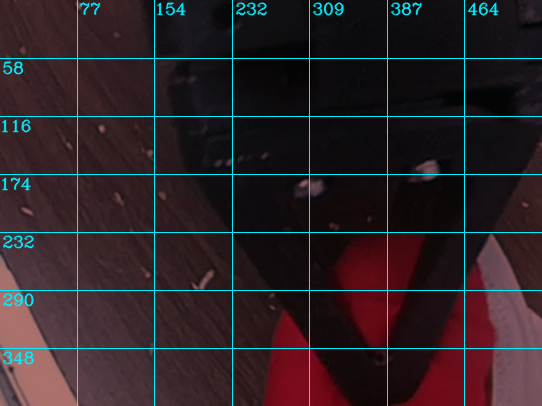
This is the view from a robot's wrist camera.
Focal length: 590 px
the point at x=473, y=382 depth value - 0.137 m.
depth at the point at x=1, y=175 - 0.191 m.
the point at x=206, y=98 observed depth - 0.093 m.
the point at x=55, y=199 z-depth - 0.187 m.
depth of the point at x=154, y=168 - 0.193 m.
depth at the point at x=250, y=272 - 0.179 m.
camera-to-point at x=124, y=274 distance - 0.178 m.
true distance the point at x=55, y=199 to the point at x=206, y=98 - 0.113 m.
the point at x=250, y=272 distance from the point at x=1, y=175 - 0.094 m.
